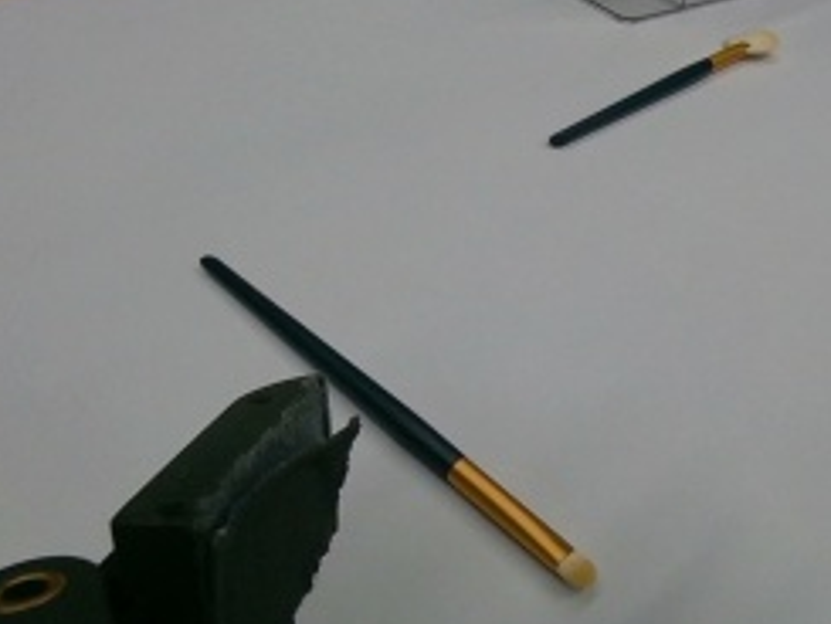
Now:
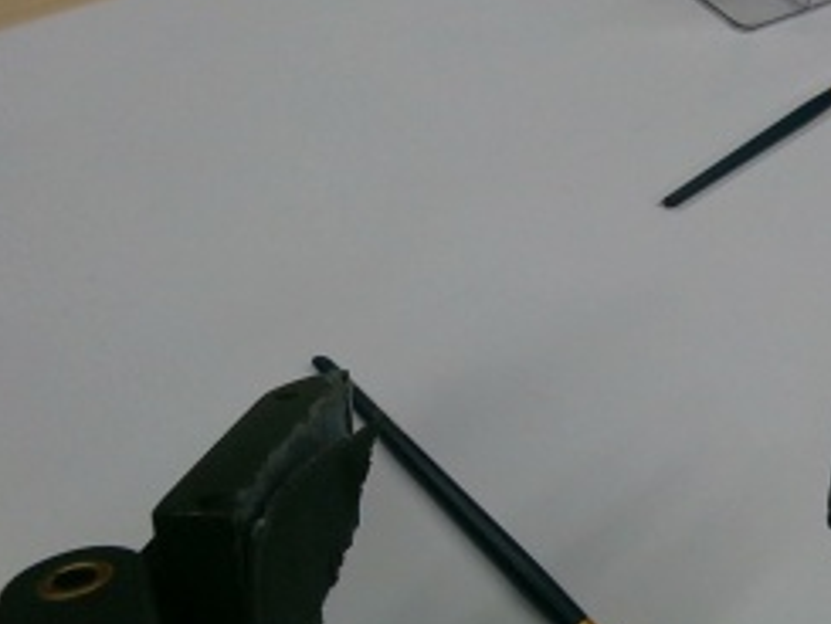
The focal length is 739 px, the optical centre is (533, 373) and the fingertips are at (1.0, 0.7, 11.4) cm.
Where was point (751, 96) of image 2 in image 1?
[633, 68]
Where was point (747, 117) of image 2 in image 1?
[630, 80]
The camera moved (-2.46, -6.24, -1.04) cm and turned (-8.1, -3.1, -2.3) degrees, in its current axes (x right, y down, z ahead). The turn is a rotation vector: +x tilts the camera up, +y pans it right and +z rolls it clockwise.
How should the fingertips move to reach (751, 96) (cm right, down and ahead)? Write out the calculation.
Same point in image 1: (633, 68)
Lens distortion: small
Corrected for the turn = (633, 68) rotated by (8.1, 3.1, 2.3) degrees = (698, -61)
Disparity in y = -61 - 96 = -157 px
Pixels from centre = -61 - 373 = -434 px
Depth = (focal length * move down - pixels from centre * move ahead) / disparity = (739 * (-6.24) - (-434) * (-1.04)) / (-157) = (-4611.36 - 451.36) / (-157) = -5062.72 / (-157) = 32.2 cm
Right of the camera = (x - centre x) * depth / focal length = (751 - 533) * 32.2 / 739 = 9.5 cm
Down from the camera = (y - centre y) * depth / focal length = (96 - 373) * 32.2 / 739 = -12.1 cm
Offset = (right, down, depth) - fingertips = (9.5, -12.1, 32.2) - (1.0, 0.7, 11.4) = (8.5, -12.8, 20.8) cm
If I closed now, would that point be between the fingertips? no
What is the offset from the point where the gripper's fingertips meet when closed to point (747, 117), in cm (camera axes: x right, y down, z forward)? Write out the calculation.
Same point in image 1: (630, 80)
Lens distortion: small
Corrected for the turn = (630, 80) rotated by (8.1, 3.1, 2.3) degrees = (694, -47)
Disparity in y = -47 - 117 = -164 px
Pixels from centre = -47 - 373 = -420 px
Depth = (focal length * move down - pixels from centre * move ahead) / disparity = (739 * (-6.24) - (-420) * (-1.04)) / (-164) = (-4611.36 - 436.8) / (-164) = -5048.16 / (-164) = 30.8 cm
Right of the camera ~ 9.0 cm
Down from the camera ~ -10.8 cm
Offset = (right, down, depth) - fingertips = (9.0, -10.8, 30.8) - (1.0, 0.7, 11.4) = (8.0, -11.5, 19.4) cm
If I closed now, would that point be between the fingertips? no
